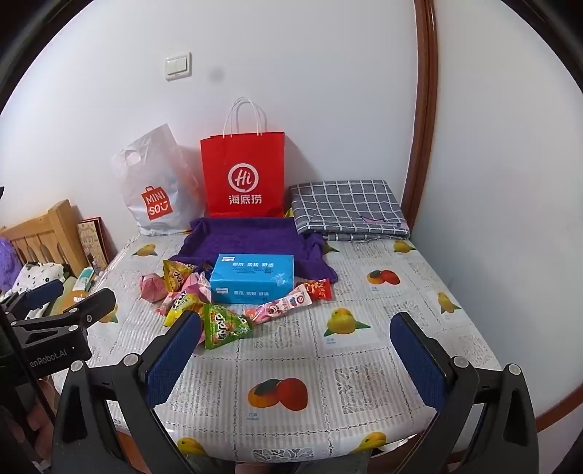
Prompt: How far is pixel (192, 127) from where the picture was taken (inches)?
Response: About 22.7 inches

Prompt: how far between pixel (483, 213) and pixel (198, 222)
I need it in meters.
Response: About 0.812 meters

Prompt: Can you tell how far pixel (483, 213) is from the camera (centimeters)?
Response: About 44.9 centimeters

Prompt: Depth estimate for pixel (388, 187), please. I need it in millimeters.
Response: About 719 millimeters

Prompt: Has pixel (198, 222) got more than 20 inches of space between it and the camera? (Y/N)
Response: Y

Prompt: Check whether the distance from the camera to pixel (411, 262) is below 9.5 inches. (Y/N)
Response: N

